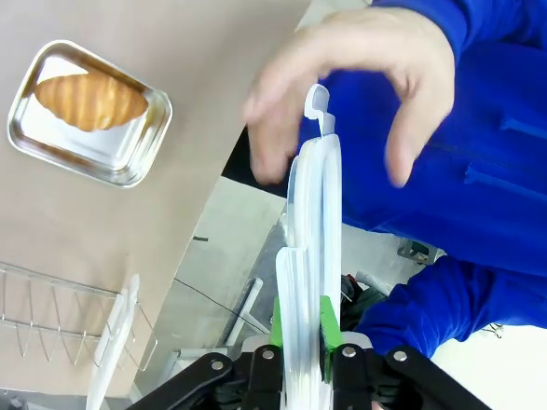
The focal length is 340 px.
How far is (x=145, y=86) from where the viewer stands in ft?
1.193

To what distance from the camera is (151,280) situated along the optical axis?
1.674 feet

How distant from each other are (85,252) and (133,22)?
1.034 feet

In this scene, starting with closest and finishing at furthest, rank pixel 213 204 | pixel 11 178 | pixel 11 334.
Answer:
pixel 11 178, pixel 11 334, pixel 213 204

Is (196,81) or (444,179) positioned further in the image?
(196,81)

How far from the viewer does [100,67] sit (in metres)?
0.329

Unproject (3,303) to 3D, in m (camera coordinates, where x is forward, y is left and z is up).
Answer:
(0.351, 0.381, -0.134)

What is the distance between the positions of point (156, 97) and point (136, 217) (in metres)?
0.178

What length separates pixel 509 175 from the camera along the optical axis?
295 millimetres

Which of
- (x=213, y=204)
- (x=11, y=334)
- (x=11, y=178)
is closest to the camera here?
(x=11, y=178)

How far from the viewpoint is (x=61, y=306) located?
41.6 cm

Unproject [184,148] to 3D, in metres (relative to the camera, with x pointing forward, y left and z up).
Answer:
(0.477, 0.130, 0.082)

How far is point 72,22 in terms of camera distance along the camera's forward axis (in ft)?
1.027

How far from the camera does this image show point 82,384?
1.540 ft

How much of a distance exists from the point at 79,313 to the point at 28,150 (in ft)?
0.850

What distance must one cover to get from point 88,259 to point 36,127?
0.656 feet

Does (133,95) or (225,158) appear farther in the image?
(225,158)

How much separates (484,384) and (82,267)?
3.929 m

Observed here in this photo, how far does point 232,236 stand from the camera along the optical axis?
1.775m

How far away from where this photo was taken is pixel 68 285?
416 mm

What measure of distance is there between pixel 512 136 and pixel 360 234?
95.66 inches

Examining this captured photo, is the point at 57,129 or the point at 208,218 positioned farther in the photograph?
the point at 208,218

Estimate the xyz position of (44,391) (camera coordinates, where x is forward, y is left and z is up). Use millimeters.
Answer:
(419, 397, -316)
